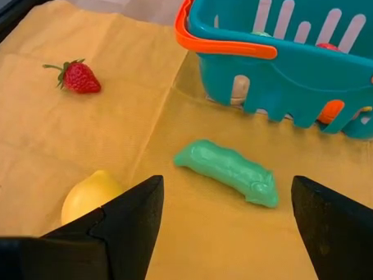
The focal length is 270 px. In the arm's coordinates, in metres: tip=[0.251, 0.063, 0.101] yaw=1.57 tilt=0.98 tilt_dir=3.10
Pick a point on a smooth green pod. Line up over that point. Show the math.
Smooth green pod: at (228, 172)
Where the gripper would land: (210, 253)
Gap right in the image ≈ 0.013 m
Gap up in the image ≈ 0.056 m
Image right, in the arm's axes = (cos(yaw), sin(yaw)) = (cos(1.57), sin(1.57)) = (0.001, 1.000)
Image up, in the arm's axes = (-sin(yaw), cos(yaw)) = (-1.000, 0.001)
Move = gap right × image right + gap up × image up = 0.013 × (0.001, 1.000) + 0.056 × (-1.000, 0.001) = (-0.056, 0.013) m
Goal = tip + move = (0.251, 0.063) + (-0.056, 0.013) = (0.195, 0.076) m
Distance to move = √((-0.056)² + 0.013²) = 0.057 m
Lined up before the move (within 0.02 m)? 0.057 ≥ 0.02, so no
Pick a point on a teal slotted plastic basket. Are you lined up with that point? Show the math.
Teal slotted plastic basket: at (309, 81)
Where the gripper would land: (210, 253)
Gap right in the image ≈ 0.070 m
Gap up in the image ≈ 0.101 m
Image right, in the arm's axes = (cos(yaw), sin(yaw)) = (cos(1.57), sin(1.57)) = (0.001, 1.000)
Image up, in the arm's axes = (-sin(yaw), cos(yaw)) = (-1.000, 0.001)
Move = gap right × image right + gap up × image up = 0.070 × (0.001, 1.000) + 0.101 × (-1.000, 0.001) = (-0.101, 0.070) m
Goal = tip + move = (0.251, 0.063) + (-0.101, 0.070) = (0.150, 0.133) m
Distance to move = √((-0.101)² + 0.070²) = 0.123 m
Lined up (within 0.02 m)? 0.123 ≥ 0.02, so no
